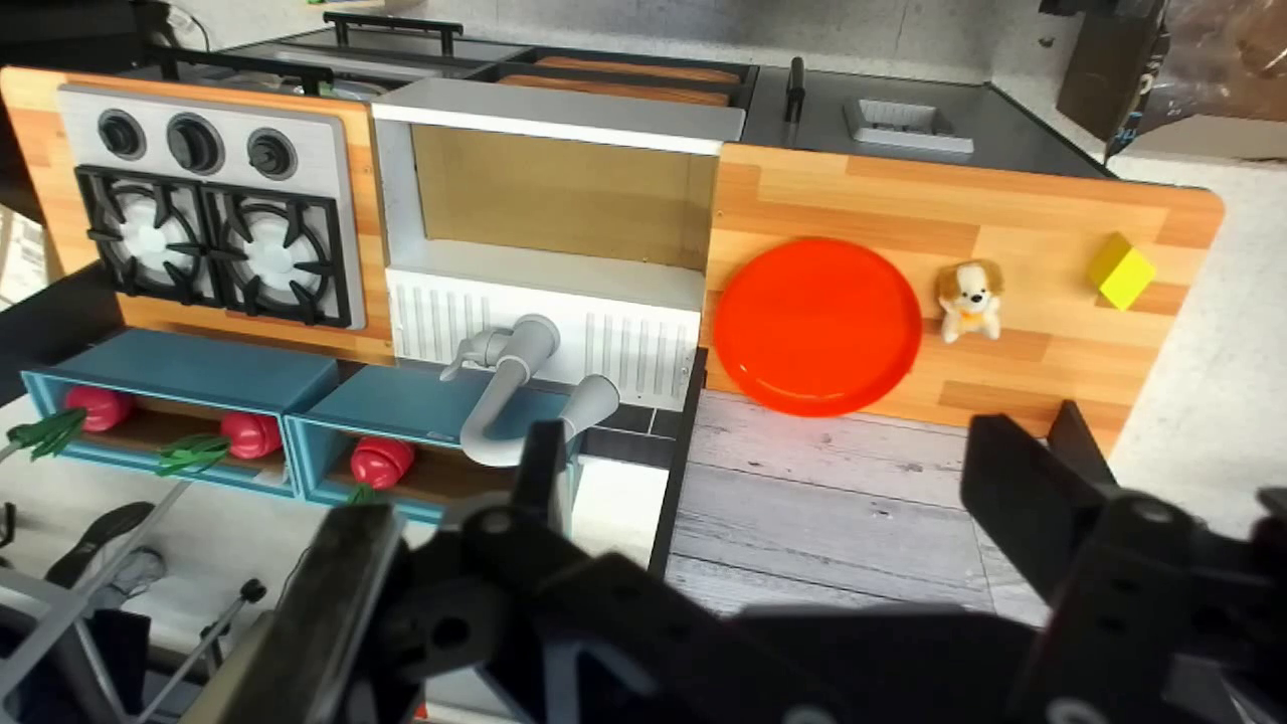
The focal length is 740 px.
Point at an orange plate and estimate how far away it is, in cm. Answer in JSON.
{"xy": [817, 327], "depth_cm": 69.0}
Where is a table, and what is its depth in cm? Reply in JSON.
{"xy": [855, 196], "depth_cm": 62.8}
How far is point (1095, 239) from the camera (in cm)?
60.4
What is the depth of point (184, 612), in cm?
230.0
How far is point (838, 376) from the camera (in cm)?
70.8
